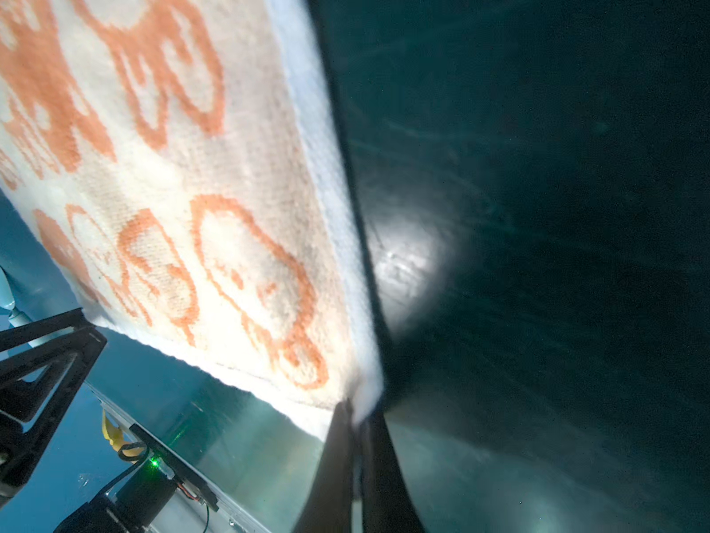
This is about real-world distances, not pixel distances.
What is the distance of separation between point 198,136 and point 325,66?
0.034m

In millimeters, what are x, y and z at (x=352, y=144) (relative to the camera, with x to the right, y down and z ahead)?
(0, -20, 51)

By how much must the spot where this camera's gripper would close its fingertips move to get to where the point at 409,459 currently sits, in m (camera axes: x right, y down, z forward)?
(0.021, 0.014, 0.005)

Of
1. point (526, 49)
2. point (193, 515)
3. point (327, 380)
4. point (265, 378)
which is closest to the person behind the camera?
point (526, 49)

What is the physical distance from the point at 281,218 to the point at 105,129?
0.059m

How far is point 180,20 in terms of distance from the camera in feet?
0.166

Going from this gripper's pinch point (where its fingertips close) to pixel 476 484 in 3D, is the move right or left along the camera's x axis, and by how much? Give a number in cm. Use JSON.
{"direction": "right", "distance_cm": 3.8}

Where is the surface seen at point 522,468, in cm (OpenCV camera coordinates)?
(4.1, 4.6, 7.6)

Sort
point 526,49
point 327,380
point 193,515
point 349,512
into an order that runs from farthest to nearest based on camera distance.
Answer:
point 193,515 > point 327,380 > point 349,512 > point 526,49

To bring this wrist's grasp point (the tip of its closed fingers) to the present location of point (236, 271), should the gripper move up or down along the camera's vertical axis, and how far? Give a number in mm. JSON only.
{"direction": "up", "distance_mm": 44}

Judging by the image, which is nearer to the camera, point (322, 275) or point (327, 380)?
point (322, 275)

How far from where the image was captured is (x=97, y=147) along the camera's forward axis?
3.36 inches

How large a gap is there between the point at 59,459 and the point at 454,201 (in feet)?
2.989

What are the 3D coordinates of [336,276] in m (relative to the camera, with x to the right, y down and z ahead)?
(-0.004, 0.002, 0.068)

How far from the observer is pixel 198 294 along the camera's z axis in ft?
0.338

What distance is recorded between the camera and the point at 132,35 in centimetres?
5.7

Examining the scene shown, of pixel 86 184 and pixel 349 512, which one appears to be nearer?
pixel 349 512

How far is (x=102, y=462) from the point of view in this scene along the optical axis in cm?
68.1

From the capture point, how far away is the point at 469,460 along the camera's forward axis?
86mm

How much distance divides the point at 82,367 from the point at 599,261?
252mm

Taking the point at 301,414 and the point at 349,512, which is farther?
the point at 301,414

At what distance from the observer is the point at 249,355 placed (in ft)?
0.354

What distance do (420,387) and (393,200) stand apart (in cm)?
4.9

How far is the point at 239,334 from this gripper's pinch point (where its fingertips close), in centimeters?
4.4

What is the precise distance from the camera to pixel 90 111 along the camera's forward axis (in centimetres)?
7.7

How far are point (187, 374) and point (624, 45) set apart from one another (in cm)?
20.6

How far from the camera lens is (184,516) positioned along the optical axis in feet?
1.782
